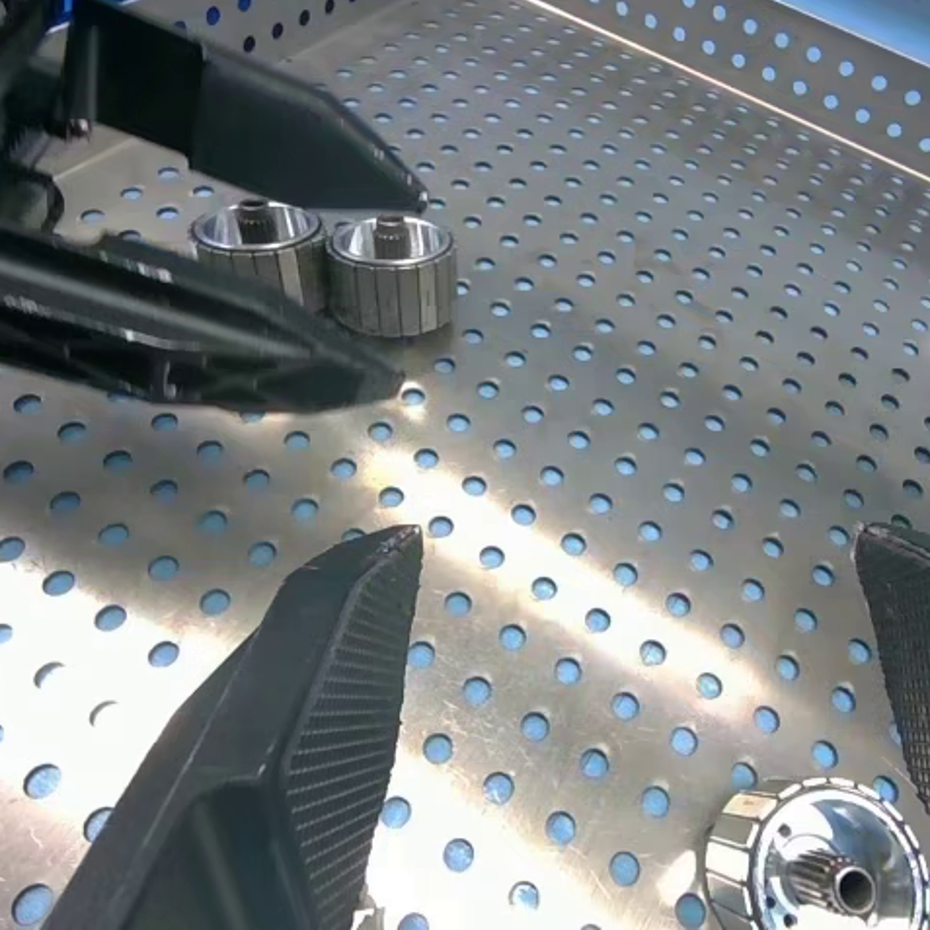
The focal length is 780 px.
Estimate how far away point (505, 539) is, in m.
0.206
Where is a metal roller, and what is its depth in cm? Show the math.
Position in the image: (392, 262)
Opposite edges: (330, 275), (455, 275)
Span in the image = 455 - 330 = 125 px
Physical span: about 3.7 cm
Depth = focal length * physical span / span in the image = 780 * 3.7 / 125 = 23.1 cm
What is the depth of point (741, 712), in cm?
18.9
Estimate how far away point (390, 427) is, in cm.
22.1
